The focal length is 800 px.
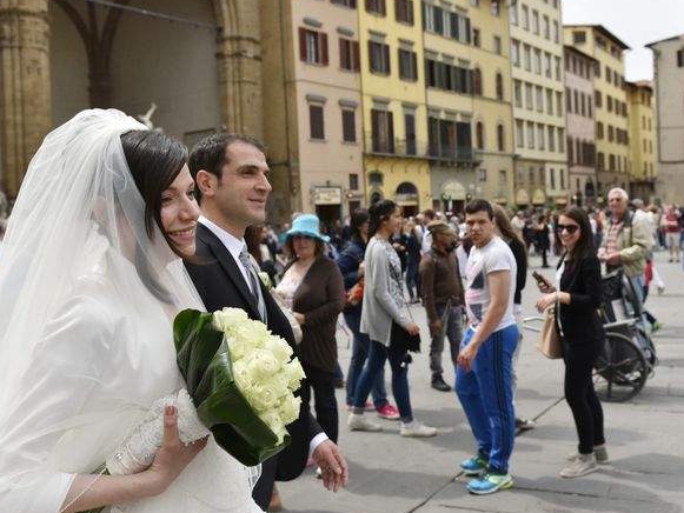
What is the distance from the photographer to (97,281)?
183 centimetres

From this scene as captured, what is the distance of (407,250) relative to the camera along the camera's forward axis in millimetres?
17192

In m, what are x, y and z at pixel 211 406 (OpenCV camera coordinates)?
(-0.28, 0.32, 1.73)

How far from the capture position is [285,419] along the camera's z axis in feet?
6.05

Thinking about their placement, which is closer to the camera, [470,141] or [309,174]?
[309,174]

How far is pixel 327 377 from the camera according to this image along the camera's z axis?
214 inches

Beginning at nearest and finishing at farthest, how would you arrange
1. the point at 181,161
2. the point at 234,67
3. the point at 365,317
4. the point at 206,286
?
1. the point at 181,161
2. the point at 206,286
3. the point at 365,317
4. the point at 234,67

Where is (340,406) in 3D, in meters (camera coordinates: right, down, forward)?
(-0.01, 1.39, 7.48)

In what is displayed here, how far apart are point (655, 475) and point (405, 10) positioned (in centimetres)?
3659

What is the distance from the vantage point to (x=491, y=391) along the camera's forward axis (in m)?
4.97

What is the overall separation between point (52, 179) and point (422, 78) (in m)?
39.6

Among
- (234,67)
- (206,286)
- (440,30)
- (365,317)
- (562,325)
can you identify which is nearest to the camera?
(206,286)

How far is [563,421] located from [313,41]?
29078 mm

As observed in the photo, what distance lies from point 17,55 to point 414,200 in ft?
68.9

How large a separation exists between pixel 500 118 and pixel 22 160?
31760 millimetres

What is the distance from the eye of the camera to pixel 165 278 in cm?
202

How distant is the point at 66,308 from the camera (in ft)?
5.83

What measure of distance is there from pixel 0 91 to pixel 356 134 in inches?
637

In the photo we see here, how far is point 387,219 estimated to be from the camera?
650 cm

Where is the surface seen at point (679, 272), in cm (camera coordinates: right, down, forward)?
(842, 40, 1999)

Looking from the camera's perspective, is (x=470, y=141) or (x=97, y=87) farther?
(x=470, y=141)

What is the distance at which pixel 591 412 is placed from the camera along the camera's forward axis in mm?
5206

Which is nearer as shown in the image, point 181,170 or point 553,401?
point 181,170
